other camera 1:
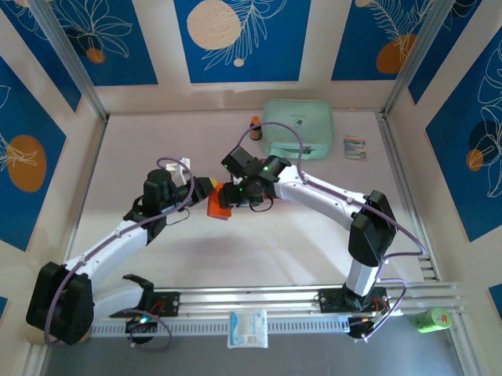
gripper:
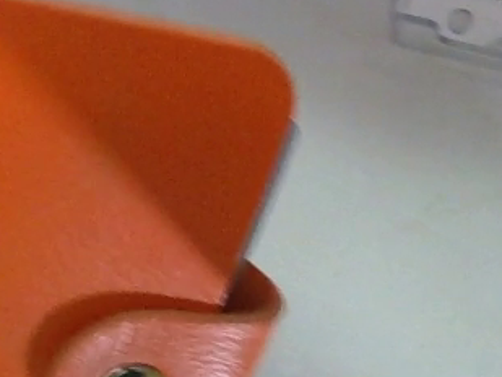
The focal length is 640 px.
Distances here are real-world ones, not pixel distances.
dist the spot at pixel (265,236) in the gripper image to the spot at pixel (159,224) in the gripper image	16.8 cm
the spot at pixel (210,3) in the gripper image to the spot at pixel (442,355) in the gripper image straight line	14.7 cm
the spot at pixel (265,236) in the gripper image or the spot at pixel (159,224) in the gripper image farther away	the spot at pixel (265,236) in the gripper image
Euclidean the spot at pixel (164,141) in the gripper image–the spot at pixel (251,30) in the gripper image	17.0 cm
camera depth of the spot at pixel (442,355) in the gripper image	22.5 cm
